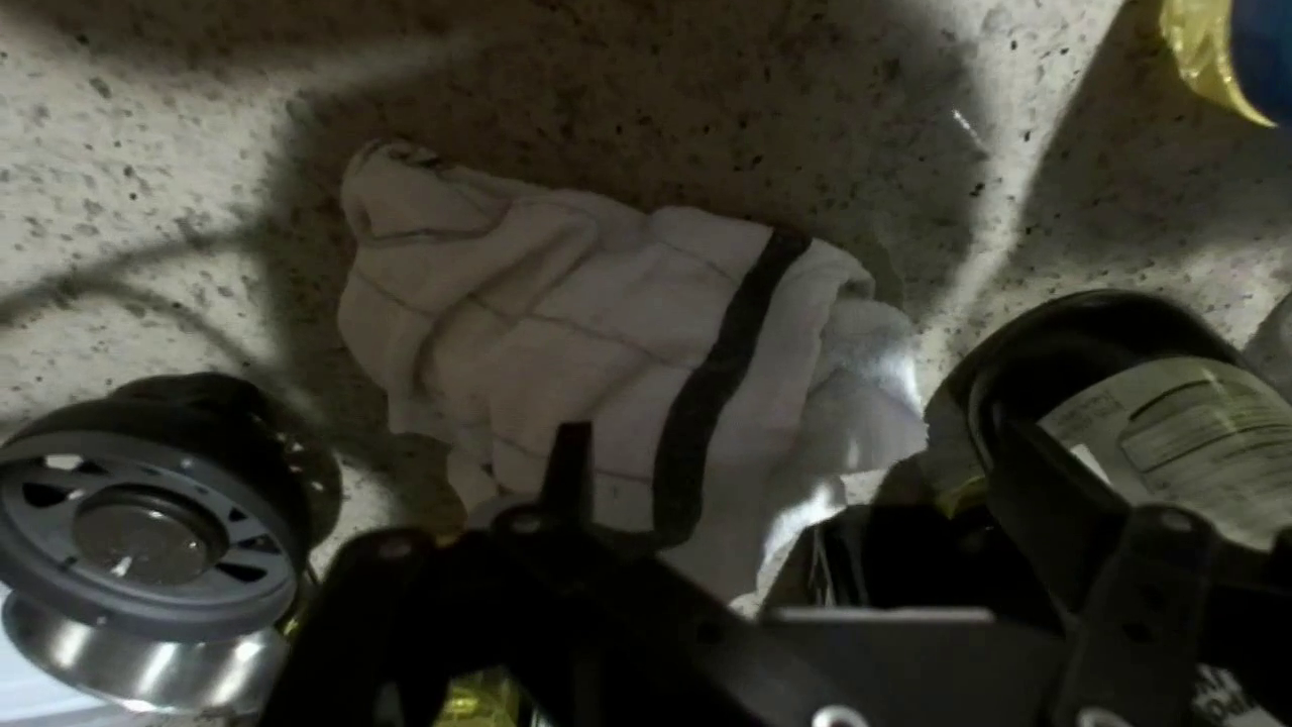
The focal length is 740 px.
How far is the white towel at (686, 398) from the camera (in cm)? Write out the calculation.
Actual size ≈ 16.3 cm
Edges: (340, 317), (912, 452)
Size in pixels = √((912 − 340)² + (452 − 317)²) = 588 px
Distance from the camera = focal length × actual size ÷ size in pixels = 740 × 16.3 ÷ 588 = 20.5 cm
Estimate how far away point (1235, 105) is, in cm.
18.9
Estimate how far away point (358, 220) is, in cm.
20.4
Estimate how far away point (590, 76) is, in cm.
20.0
